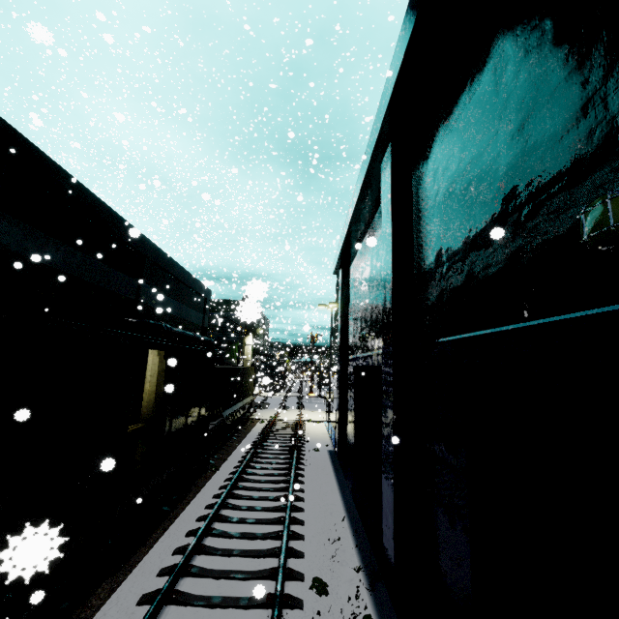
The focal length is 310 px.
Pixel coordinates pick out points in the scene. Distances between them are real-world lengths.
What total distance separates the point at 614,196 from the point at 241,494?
11.6 metres

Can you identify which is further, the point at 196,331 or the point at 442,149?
the point at 196,331

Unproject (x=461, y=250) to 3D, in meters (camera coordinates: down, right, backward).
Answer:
(-0.94, 2.40, -4.88)

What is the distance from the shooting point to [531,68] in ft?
11.4

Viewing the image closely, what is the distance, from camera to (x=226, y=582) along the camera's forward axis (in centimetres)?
627

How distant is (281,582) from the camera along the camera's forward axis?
19.4ft

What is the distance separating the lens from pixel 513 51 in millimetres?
3820

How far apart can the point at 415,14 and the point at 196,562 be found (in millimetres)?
11307

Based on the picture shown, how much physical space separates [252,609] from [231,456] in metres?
10.0

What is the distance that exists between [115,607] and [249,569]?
2478 millimetres

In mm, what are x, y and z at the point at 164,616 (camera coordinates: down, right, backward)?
(5321, -2506, -5363)

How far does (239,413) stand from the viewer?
69.5 ft

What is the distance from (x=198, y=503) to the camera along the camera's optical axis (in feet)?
32.6

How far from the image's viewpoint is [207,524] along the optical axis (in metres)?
8.09

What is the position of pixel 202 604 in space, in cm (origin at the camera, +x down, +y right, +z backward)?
(536, -194, -561)

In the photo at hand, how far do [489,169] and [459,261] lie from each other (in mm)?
1348

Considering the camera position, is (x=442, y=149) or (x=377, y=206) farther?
(x=377, y=206)

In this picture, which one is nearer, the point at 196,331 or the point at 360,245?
the point at 360,245

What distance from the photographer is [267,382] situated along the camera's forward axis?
6395mm

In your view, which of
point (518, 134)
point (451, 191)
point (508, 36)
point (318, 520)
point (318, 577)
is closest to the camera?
point (518, 134)

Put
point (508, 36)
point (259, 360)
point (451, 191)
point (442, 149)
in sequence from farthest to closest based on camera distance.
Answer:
1. point (259, 360)
2. point (442, 149)
3. point (451, 191)
4. point (508, 36)

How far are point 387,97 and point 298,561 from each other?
10460 millimetres

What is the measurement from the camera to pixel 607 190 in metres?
2.53
